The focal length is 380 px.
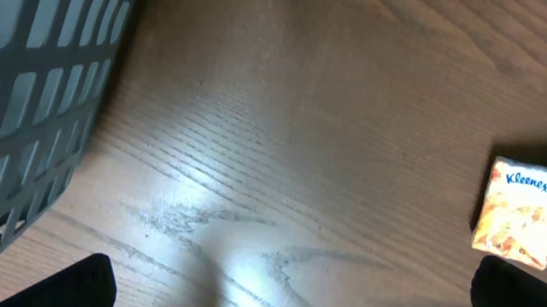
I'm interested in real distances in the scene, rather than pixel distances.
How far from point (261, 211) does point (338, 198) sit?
0.064 metres

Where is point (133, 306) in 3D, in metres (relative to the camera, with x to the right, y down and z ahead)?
(-0.121, 0.132, 0.335)

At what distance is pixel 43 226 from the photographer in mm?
316

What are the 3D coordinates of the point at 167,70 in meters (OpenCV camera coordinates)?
(-0.079, -0.062, 0.284)

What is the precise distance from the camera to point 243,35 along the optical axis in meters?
0.277

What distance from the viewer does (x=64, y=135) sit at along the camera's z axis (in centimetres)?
21.1

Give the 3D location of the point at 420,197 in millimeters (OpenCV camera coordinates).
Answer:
(121, 36, 307)

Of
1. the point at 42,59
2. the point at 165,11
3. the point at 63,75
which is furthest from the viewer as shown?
the point at 165,11

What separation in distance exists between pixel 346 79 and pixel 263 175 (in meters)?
0.099

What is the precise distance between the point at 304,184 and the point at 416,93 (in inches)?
4.43

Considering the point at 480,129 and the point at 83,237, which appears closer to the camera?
the point at 480,129

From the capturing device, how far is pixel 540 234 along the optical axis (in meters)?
0.273

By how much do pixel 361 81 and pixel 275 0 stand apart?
3.44 inches

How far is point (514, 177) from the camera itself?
270 millimetres

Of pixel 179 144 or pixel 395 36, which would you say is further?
pixel 179 144

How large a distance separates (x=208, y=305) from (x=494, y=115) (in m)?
0.285

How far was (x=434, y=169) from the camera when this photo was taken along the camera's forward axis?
11.82 inches

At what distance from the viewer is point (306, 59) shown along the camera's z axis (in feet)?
0.919

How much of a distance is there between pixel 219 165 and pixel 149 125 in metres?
0.062

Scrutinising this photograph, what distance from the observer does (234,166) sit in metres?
0.302

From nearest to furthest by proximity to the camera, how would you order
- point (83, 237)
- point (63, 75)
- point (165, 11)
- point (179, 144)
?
point (63, 75) → point (165, 11) → point (179, 144) → point (83, 237)

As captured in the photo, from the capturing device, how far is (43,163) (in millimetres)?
198

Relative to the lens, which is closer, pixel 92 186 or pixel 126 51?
pixel 126 51
